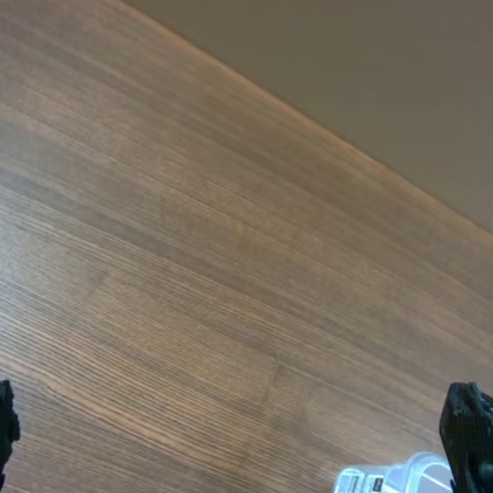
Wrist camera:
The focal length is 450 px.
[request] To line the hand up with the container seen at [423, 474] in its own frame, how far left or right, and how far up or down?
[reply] Right: 122 mm / down: 179 mm
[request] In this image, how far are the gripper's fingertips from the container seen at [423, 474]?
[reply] About 245 mm
